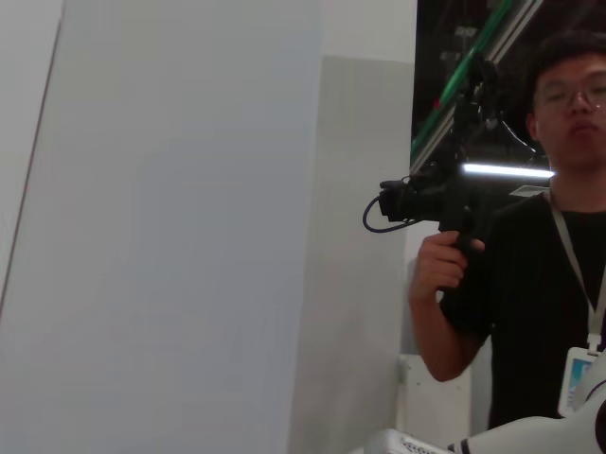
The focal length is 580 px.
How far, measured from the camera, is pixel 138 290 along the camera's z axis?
763 millimetres

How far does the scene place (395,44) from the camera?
2.091m

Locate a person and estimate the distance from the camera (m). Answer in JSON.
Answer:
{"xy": [530, 274], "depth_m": 0.989}

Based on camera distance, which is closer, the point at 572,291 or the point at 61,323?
the point at 61,323

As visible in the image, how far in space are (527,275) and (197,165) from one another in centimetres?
58.8

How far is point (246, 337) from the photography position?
76.7 cm

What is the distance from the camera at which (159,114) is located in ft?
2.729

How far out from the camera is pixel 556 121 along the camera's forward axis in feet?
3.194

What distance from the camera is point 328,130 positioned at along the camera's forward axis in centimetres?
196.7

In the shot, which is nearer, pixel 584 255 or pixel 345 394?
pixel 584 255

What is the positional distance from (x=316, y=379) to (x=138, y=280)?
1123 millimetres

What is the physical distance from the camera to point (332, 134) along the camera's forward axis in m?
1.968

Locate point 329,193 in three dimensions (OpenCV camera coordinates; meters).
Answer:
(0.111, -0.121, 1.916)

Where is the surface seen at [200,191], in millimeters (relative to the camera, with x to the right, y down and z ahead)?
(-135, -53, 807)

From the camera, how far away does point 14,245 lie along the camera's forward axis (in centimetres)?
76.6

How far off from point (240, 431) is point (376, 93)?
1534mm

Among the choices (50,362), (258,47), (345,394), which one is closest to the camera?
(50,362)

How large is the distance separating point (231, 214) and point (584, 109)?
0.598 m
